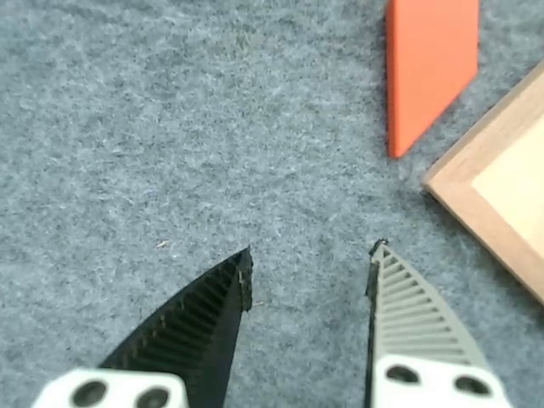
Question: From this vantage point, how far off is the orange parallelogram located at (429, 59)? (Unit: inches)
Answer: about 4.5 in

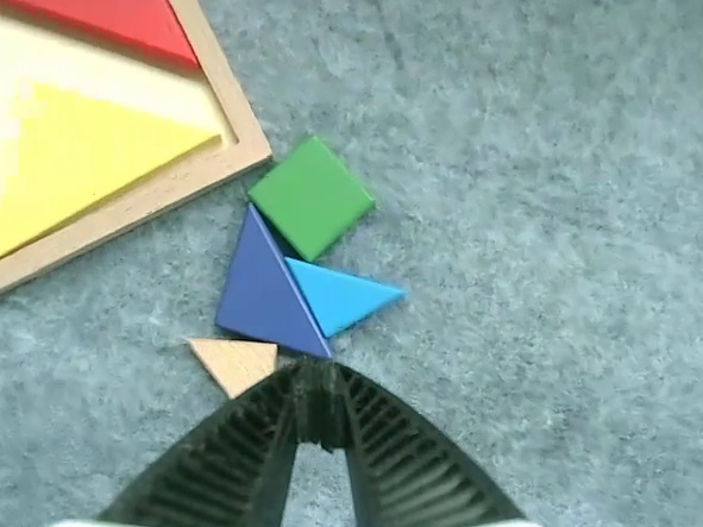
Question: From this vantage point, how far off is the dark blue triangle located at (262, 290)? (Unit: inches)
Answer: about 7.8 in

